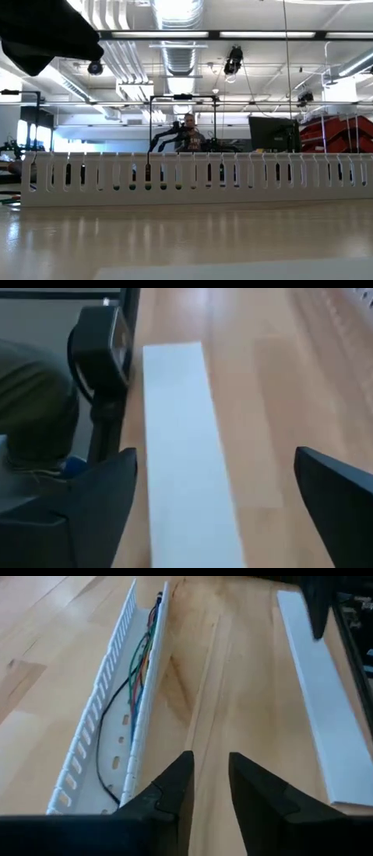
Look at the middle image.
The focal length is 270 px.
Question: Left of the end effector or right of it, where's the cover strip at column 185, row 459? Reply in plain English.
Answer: Pretty sure it's left.

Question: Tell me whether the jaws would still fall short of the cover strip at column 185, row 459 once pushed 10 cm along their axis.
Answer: no

